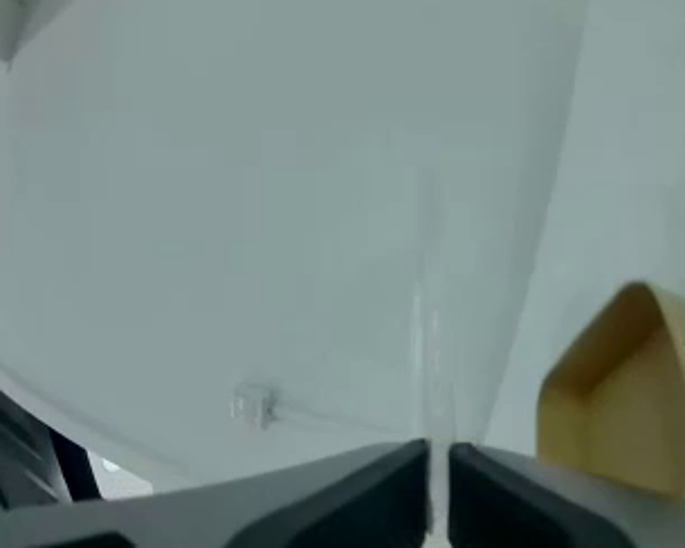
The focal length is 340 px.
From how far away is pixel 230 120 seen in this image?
663 mm

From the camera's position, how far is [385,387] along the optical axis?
66.6cm

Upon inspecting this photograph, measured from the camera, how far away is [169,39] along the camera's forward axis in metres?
0.68

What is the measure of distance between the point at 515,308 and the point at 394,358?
254mm

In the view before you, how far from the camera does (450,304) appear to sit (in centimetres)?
60.1

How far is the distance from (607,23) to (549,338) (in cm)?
39.5

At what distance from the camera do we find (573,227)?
1.050 ft

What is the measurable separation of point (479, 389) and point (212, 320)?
575 mm

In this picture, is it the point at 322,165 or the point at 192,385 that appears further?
the point at 192,385

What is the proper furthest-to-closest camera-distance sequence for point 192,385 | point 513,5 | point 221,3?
1. point 192,385
2. point 221,3
3. point 513,5

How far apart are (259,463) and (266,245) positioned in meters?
0.52

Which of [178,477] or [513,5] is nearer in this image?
[513,5]

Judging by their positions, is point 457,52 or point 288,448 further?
point 288,448

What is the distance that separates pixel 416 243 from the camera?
601 mm

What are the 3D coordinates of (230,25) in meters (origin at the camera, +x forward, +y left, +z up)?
(0.638, 0.262, 0.507)

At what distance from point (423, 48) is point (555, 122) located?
0.926 feet

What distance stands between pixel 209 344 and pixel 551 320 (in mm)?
681

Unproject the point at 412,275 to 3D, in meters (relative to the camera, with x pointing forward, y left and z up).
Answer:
(0.613, -0.126, -0.002)

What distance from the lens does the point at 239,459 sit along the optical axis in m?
0.80

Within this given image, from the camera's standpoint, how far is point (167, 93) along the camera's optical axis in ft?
2.28

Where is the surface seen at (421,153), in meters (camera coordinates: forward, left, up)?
(0.575, -0.133, 0.216)

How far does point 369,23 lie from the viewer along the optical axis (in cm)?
56.5

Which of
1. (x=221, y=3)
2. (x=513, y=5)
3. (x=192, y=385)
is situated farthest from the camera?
(x=192, y=385)
